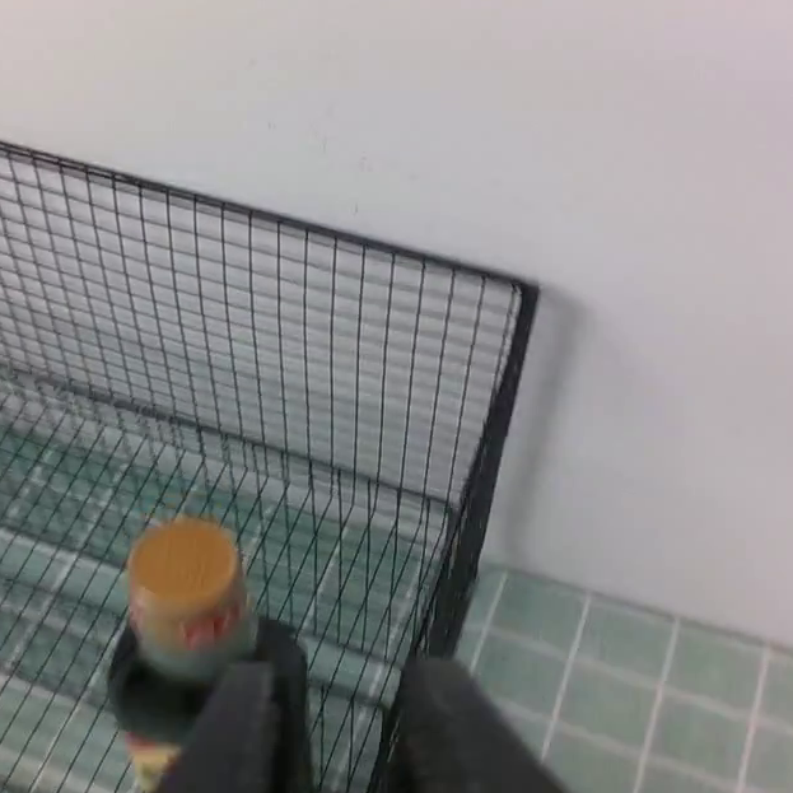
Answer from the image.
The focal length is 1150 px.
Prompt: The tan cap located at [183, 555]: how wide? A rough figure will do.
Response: Approximately 3 cm.

